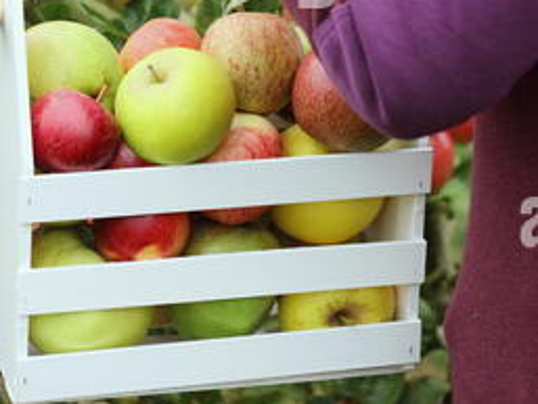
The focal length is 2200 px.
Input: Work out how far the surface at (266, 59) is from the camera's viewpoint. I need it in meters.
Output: 1.42
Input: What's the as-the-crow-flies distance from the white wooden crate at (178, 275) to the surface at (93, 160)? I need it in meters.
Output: 0.09
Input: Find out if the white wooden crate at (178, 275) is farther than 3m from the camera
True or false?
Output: False.
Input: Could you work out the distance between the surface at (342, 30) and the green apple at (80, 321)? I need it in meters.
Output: 0.27
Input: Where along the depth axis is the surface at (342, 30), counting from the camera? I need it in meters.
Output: 1.22
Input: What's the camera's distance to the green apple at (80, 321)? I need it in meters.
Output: 1.34
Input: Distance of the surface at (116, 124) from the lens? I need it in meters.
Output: 1.38
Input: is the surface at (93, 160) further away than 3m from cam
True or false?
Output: False.
